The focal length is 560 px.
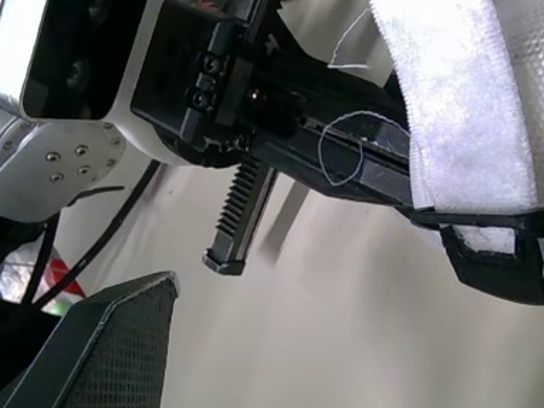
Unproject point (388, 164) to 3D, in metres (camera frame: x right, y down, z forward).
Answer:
(0.028, -0.009, 0.132)

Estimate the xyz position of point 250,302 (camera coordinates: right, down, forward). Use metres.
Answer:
(-0.008, 0.038, 0.214)

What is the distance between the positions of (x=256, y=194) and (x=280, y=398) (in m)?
0.071

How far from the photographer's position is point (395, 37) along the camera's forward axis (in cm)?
9.0

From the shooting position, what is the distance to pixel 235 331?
0.216 m

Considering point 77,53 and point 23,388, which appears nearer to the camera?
point 23,388

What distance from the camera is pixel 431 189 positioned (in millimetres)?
98

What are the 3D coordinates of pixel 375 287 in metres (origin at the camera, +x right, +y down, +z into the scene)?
(0.032, 0.026, 0.167)

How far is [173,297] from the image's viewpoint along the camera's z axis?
105 millimetres

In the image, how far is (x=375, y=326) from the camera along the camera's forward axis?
0.164 meters

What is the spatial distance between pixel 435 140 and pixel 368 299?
8.6 centimetres

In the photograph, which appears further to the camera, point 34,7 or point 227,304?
point 227,304

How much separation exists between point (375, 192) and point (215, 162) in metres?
0.061

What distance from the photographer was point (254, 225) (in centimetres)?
20.3

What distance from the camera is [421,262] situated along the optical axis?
0.510ft

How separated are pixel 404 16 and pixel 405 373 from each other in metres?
0.101

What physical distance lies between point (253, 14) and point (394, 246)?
76 millimetres

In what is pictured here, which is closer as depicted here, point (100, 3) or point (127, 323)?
point (127, 323)

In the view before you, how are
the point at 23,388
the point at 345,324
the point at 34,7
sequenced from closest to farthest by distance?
the point at 23,388 < the point at 34,7 < the point at 345,324

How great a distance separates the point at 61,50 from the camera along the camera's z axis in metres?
0.120

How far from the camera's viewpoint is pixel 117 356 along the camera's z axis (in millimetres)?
77

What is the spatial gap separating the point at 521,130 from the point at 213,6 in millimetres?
103

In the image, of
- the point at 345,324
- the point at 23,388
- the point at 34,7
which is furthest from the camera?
the point at 345,324
